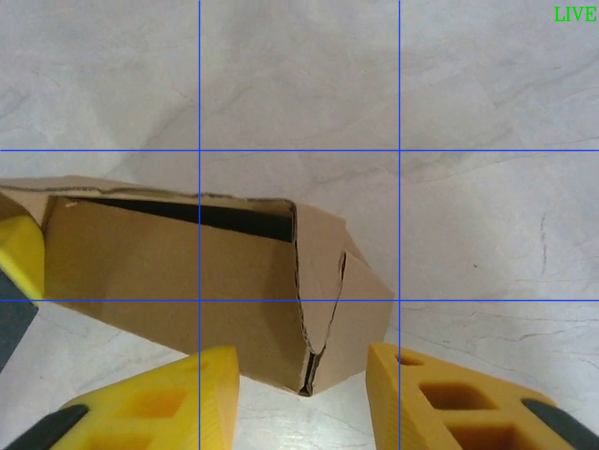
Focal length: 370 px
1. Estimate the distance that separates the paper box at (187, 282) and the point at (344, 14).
11.0 inches
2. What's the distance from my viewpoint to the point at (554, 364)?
9.8 inches
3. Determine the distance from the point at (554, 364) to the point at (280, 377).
8.9 inches
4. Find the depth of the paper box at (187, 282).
5.7 inches
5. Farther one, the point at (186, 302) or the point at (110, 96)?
The point at (110, 96)
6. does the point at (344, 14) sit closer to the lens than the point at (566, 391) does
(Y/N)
N
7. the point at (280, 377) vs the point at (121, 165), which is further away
The point at (121, 165)
